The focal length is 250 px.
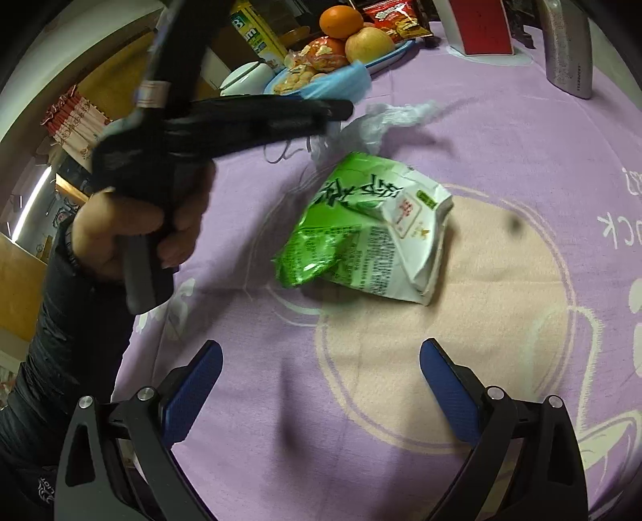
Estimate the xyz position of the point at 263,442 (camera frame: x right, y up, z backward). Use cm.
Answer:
(-4.0, -11.3, -13.4)

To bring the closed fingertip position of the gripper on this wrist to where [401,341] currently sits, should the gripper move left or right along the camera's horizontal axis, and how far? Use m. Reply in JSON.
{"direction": "right", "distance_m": 0.041}

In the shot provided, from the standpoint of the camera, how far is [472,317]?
11.2 cm

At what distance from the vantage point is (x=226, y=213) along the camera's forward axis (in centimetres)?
26.8

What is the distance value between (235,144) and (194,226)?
0.070 metres

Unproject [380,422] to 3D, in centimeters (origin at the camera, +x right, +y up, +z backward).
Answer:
(3.0, -7.9, -11.1)

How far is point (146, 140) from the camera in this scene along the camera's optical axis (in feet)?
0.230

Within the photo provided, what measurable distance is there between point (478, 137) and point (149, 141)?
0.223m

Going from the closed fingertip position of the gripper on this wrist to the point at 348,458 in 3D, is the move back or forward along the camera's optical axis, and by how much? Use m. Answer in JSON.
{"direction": "back", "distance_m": 0.021}

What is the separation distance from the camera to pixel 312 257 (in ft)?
0.424

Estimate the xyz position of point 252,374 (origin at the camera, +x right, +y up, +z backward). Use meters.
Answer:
(-0.050, -0.072, -0.161)

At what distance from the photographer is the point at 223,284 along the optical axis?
0.215 metres

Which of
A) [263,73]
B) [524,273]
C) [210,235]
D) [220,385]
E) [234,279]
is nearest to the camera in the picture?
[524,273]

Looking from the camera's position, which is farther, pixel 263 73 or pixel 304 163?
pixel 263 73

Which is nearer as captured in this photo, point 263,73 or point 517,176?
point 517,176

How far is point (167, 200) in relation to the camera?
4.30 inches

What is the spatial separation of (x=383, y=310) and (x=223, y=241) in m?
0.185

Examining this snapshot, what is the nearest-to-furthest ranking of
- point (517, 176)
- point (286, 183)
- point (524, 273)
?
1. point (524, 273)
2. point (517, 176)
3. point (286, 183)

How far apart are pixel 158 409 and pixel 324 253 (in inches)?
4.08

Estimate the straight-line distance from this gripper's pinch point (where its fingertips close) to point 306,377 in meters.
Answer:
0.032

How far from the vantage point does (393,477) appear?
3.67 inches

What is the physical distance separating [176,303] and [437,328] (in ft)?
0.852

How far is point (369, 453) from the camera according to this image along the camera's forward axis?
105mm

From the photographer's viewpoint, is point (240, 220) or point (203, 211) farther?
point (240, 220)

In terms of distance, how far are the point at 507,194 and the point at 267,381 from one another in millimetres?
205

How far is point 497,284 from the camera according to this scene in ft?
0.363

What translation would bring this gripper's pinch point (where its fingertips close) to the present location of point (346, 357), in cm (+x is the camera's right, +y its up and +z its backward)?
(1.2, -1.2, -0.7)
